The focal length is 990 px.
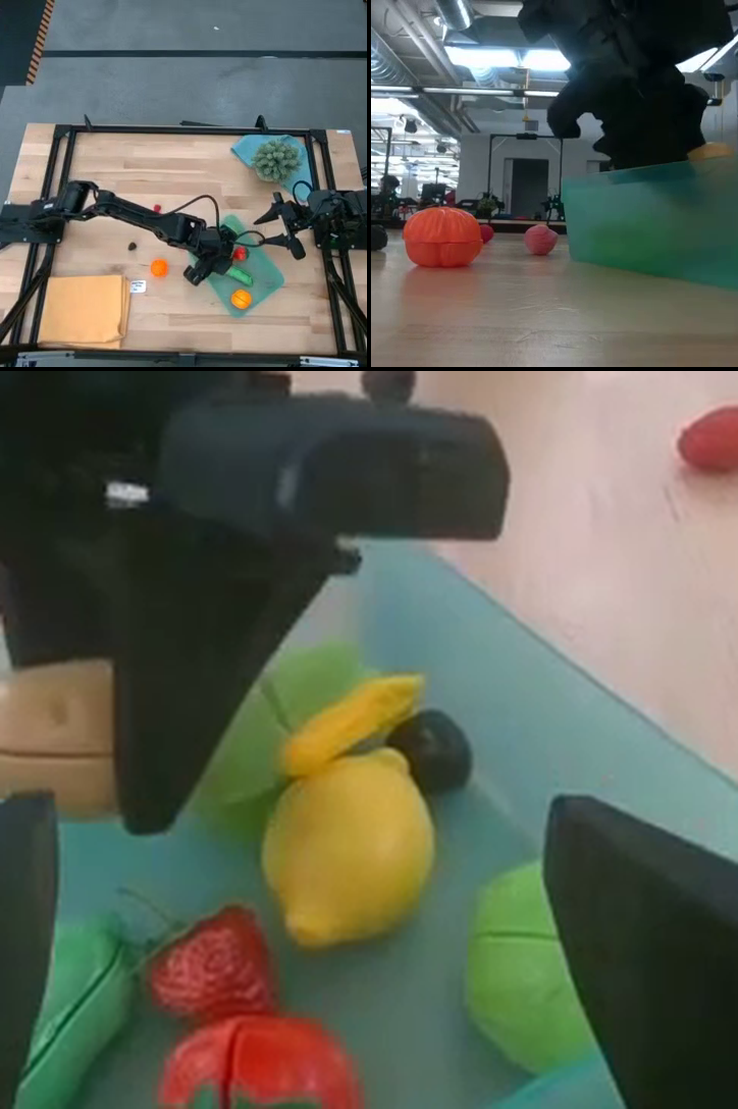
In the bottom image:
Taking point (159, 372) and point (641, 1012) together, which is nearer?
point (641, 1012)

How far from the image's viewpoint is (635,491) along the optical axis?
39.2cm

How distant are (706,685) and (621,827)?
0.805 feet

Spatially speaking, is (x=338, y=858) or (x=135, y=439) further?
(x=338, y=858)

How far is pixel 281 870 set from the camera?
0.25m

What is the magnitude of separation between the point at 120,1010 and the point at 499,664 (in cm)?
13.3

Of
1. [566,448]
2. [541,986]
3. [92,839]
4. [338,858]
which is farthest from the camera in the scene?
[566,448]

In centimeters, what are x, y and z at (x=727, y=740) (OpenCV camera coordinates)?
(10.6, -0.1, 31.3)

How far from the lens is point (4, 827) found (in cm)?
8.8

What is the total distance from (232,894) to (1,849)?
200 millimetres

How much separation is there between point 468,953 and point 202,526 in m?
0.12

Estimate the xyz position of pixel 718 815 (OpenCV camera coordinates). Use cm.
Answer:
(7.2, 1.6, 22.1)

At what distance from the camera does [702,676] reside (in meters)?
0.33

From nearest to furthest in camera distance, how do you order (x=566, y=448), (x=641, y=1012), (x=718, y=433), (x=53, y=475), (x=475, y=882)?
(x=641, y=1012), (x=53, y=475), (x=475, y=882), (x=718, y=433), (x=566, y=448)

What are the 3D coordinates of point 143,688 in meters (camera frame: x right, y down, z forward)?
(-0.048, -0.011, 0.202)

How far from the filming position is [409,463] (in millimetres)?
155

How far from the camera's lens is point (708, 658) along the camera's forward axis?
33.5 centimetres

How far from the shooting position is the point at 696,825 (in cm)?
22.9

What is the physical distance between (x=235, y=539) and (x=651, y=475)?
0.25 metres

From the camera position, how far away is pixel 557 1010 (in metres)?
0.22

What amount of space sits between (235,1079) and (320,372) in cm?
37.6

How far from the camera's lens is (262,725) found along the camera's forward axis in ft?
0.91

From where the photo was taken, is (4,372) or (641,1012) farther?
(4,372)
